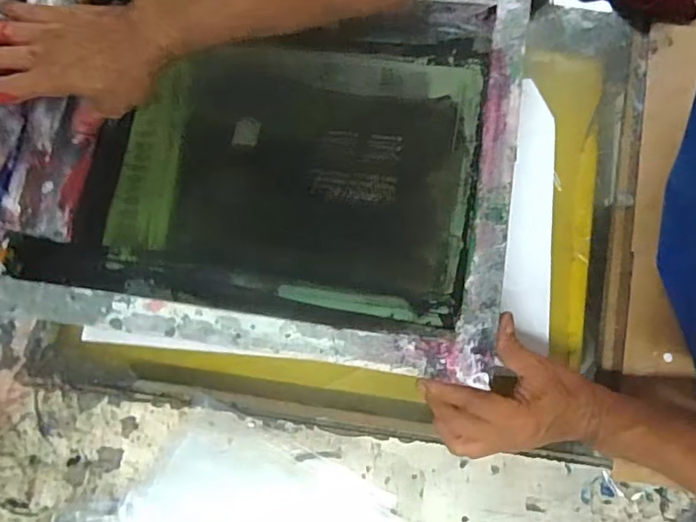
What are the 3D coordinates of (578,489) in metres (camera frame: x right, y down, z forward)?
(0.199, 0.198, 0.459)

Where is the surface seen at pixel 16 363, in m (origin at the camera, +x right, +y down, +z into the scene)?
(-0.296, 0.092, 0.535)

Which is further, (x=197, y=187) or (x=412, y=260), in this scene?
(x=197, y=187)

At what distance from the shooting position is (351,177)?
1.667 feet

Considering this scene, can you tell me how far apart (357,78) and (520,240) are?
21.9 cm

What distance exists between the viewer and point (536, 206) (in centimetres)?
52.3

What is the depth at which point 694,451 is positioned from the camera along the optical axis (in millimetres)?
364

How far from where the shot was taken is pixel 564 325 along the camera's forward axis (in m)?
0.55

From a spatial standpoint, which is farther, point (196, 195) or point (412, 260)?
point (196, 195)

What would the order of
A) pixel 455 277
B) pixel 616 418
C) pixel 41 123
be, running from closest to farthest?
pixel 616 418 < pixel 455 277 < pixel 41 123

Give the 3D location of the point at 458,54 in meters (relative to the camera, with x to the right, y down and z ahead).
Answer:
(0.104, -0.193, 0.513)

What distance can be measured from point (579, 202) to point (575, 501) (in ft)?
0.97

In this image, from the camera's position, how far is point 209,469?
1.637 ft

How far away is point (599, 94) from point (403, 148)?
233 millimetres

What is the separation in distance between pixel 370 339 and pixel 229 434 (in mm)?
169

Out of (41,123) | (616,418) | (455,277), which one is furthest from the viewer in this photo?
(41,123)

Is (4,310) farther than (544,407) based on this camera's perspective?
Yes

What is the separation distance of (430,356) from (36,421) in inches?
14.17

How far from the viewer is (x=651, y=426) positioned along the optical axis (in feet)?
1.29

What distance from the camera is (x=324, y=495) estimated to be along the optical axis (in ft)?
1.59

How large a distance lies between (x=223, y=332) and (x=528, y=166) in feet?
1.07

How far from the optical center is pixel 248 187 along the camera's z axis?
1.717 ft

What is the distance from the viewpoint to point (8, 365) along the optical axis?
1.752 ft
